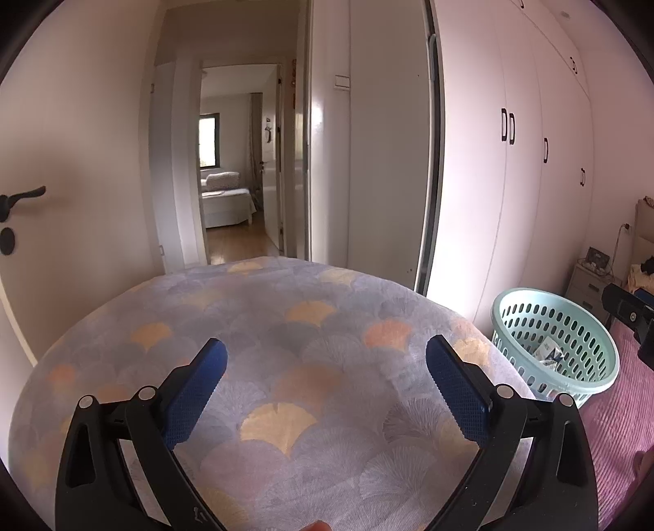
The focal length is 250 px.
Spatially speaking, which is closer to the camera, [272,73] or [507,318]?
[507,318]

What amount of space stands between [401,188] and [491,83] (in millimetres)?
516

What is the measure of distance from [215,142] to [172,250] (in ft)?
11.190

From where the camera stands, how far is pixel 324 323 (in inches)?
10.54

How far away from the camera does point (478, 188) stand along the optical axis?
2.119 feet

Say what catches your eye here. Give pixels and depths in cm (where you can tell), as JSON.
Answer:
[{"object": "round table", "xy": [285, 326], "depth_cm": 26.1}, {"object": "door handle", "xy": [21, 196]}, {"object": "wrapper", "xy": [549, 351]}, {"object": "open doorway", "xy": [236, 171], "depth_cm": 458.4}]

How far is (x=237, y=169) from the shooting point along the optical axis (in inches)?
181.57

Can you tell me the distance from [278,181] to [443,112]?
203.1 centimetres

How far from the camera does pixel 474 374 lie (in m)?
0.071

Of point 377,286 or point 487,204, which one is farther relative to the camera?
point 487,204

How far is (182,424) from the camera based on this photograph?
6.1 centimetres

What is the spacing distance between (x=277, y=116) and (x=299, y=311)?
2.400 metres

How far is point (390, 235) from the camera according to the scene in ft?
2.833

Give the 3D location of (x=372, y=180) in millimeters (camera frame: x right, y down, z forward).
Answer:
(177, -347, 917)

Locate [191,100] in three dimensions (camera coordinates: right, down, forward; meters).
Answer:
(-1.196, -1.502, 1.609)

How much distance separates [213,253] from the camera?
262.1 cm

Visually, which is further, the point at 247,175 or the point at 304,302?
the point at 247,175

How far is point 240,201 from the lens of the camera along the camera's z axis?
3491 mm
